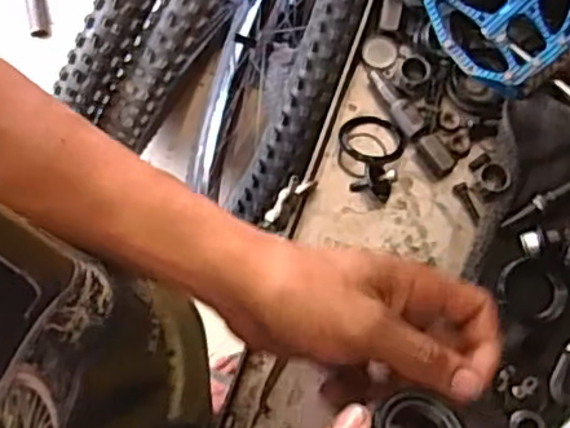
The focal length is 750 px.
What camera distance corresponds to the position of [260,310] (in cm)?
37.0

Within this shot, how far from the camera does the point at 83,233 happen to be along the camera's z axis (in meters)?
0.391

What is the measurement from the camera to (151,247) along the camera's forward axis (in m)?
0.387

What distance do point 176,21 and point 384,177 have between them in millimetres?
411

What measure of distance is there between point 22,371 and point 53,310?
28mm

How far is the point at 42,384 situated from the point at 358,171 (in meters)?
0.291

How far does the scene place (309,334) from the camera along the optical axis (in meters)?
0.361

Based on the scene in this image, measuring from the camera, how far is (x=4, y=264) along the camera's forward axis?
303 mm

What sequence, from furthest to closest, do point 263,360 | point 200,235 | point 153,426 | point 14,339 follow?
point 263,360
point 153,426
point 200,235
point 14,339

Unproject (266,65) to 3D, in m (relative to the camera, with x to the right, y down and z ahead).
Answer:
(-0.028, -0.233, 1.157)

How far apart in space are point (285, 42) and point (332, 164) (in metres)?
0.669

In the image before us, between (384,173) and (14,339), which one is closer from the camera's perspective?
(14,339)

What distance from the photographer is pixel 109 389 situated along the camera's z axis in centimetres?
39.2

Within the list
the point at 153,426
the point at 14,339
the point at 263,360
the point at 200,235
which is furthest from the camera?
the point at 263,360

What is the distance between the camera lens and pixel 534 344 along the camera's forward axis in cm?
51.1

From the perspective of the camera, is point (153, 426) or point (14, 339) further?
point (153, 426)

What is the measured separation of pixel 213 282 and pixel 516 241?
0.247 m

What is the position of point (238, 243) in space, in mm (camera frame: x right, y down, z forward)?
(-23, 14, 371)

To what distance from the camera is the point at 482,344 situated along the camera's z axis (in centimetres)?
38.5

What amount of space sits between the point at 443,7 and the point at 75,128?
0.292m

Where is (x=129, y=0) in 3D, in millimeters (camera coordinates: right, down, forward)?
(-176, -242, 836)

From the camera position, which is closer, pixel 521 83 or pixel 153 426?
pixel 153 426

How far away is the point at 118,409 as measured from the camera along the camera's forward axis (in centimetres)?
40.1
